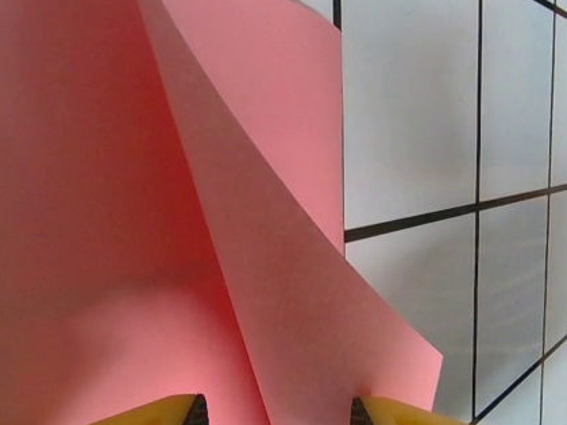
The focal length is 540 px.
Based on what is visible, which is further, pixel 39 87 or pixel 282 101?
pixel 282 101

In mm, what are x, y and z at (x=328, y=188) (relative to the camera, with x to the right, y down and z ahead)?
(13, -7, 154)

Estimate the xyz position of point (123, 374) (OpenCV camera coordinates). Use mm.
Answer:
(-33, 33, 108)

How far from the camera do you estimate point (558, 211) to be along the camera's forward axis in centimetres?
32.3

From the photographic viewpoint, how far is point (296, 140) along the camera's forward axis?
0.142 m

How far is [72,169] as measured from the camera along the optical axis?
0.098m

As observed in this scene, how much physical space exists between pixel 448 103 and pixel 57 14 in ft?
0.506

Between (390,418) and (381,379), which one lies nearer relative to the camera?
(390,418)

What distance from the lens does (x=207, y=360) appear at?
124 millimetres

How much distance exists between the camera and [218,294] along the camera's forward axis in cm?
12.5

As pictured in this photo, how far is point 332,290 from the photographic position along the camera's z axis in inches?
3.77

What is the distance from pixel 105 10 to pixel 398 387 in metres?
0.091

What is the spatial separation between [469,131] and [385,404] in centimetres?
16.4

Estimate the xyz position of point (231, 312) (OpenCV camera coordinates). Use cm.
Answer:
(-1.3, 2.4, 12.9)

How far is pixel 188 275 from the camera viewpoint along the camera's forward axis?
0.119m

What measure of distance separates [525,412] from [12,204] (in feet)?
0.990

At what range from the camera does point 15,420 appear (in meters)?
0.092

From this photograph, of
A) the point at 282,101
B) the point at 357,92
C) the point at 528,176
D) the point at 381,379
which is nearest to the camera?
the point at 381,379

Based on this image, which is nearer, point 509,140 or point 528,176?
point 509,140

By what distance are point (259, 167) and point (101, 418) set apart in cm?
6.0

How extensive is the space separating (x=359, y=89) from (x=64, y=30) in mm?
93

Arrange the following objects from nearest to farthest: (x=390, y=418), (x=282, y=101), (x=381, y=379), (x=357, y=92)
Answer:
(x=390, y=418) → (x=381, y=379) → (x=282, y=101) → (x=357, y=92)

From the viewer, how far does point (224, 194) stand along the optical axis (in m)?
0.097
